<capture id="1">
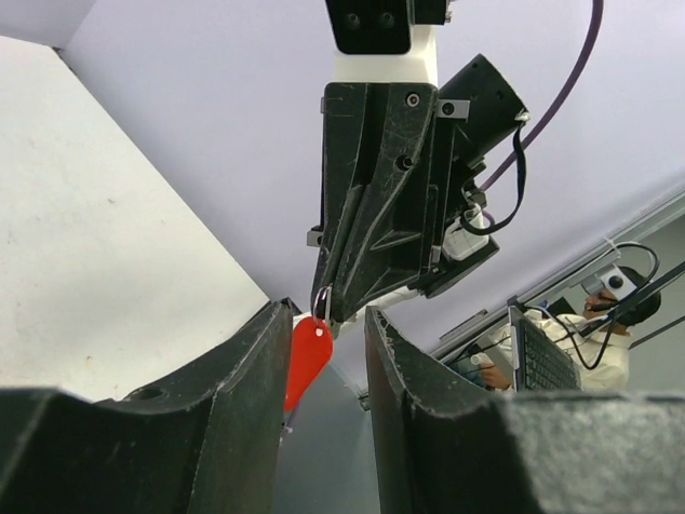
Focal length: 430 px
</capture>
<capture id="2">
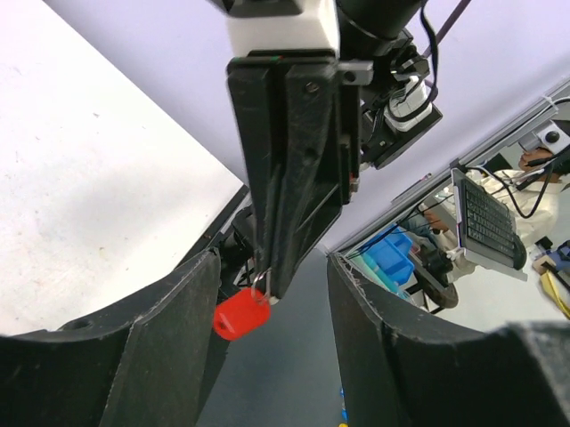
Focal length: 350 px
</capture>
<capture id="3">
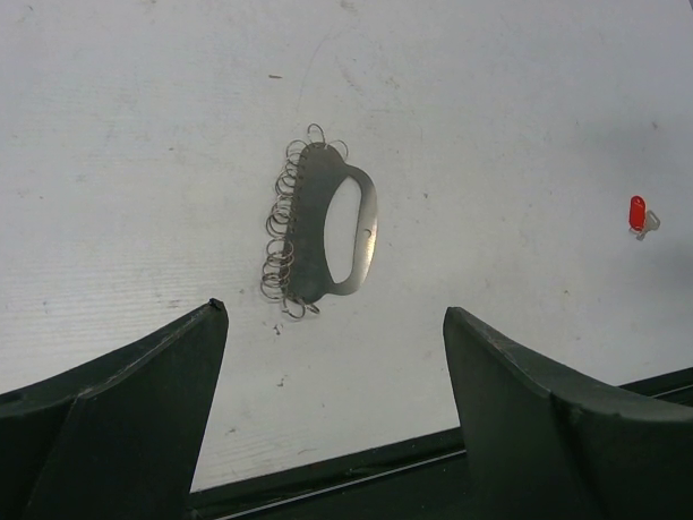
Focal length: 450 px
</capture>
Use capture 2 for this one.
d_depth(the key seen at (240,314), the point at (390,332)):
13 cm.
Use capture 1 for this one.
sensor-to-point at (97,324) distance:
56 cm.
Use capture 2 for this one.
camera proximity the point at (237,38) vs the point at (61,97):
The point at (237,38).
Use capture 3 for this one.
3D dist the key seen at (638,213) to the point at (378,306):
38 cm.
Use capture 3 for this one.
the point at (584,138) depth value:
55 cm.
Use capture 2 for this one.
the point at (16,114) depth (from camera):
58 cm.
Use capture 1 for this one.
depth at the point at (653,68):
69 cm.
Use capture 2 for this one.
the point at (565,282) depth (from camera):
229 cm.
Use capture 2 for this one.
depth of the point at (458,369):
4 cm.
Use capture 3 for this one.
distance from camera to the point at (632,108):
59 cm.
